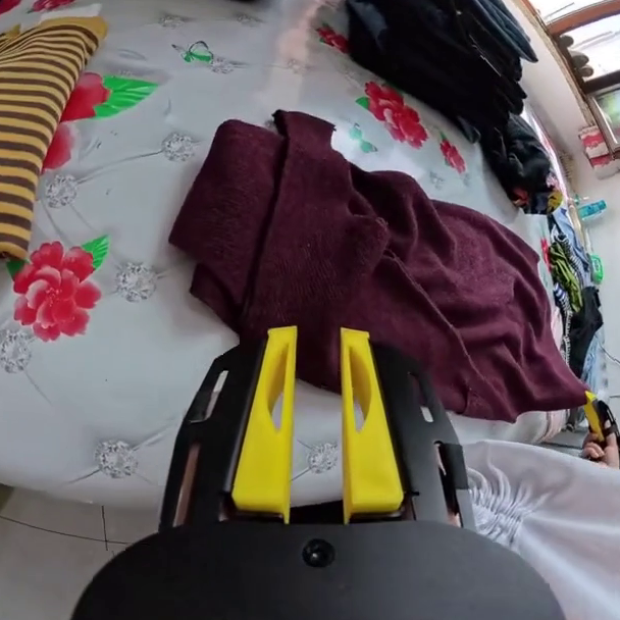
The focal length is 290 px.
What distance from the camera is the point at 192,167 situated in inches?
8.47

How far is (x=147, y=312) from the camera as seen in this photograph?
187 millimetres

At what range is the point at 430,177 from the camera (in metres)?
0.386

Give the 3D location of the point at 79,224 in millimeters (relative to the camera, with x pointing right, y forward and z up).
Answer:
(-170, 167, 65)

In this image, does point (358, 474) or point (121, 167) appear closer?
point (358, 474)

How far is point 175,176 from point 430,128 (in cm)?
43.0

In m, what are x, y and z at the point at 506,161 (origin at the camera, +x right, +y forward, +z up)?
(0.413, 0.481, 0.326)

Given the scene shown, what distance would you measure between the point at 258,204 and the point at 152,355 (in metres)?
0.137

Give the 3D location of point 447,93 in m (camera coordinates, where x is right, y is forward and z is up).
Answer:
(0.224, 0.371, 0.370)

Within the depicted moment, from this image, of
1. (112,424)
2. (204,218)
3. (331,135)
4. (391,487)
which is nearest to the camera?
(391,487)

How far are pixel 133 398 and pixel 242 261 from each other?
0.411 ft

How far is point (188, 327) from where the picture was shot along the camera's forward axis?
7.85 inches

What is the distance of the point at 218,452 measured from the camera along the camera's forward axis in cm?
6.8

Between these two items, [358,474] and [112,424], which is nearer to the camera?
[358,474]

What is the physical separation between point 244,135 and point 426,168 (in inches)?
11.66

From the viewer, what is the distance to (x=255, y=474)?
6.4 centimetres

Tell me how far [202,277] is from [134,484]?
16.0 centimetres

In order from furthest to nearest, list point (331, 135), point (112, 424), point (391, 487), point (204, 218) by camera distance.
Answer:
point (331, 135)
point (204, 218)
point (112, 424)
point (391, 487)

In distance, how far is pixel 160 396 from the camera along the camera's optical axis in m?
0.181

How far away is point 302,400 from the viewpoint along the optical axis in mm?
233

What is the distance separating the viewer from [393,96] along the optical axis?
0.378 meters

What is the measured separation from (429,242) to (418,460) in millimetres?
320
